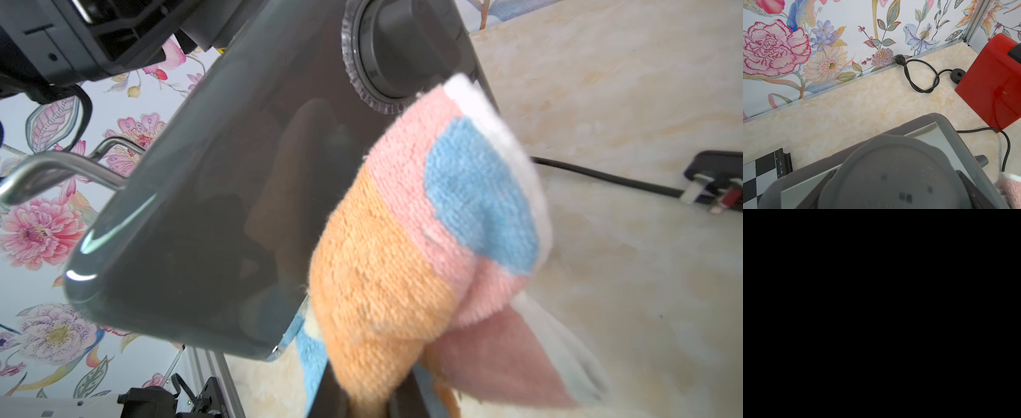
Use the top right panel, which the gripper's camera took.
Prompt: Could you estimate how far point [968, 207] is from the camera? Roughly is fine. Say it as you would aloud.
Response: Seven centimetres

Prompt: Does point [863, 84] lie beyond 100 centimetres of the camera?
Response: No

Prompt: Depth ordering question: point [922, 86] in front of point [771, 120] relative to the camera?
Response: No

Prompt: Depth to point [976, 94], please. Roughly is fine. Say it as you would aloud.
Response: Forty-three centimetres

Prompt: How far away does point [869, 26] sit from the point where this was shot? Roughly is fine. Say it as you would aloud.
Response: Forty-two centimetres

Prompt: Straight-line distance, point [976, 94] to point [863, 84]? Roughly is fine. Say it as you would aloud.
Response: Thirty-six centimetres

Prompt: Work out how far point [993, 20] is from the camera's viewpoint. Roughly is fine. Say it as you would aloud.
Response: Fifty-six centimetres

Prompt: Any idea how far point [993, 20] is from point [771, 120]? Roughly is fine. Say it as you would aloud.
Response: Eighty-seven centimetres

